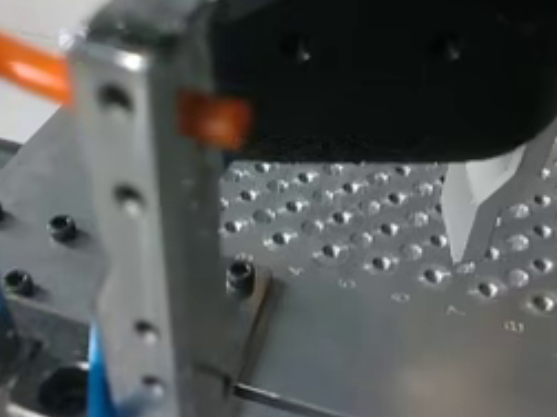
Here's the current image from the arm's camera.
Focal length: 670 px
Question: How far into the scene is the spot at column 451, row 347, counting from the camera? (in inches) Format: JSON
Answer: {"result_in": 9.1}

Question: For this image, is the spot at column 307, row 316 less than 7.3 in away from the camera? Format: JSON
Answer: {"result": false}

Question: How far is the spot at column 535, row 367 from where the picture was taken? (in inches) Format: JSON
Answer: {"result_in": 9.0}

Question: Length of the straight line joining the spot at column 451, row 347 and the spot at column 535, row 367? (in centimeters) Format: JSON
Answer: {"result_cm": 2.8}

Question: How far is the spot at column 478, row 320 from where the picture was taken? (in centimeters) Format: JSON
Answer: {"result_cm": 24.1}

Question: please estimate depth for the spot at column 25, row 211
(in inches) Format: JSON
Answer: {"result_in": 10.6}

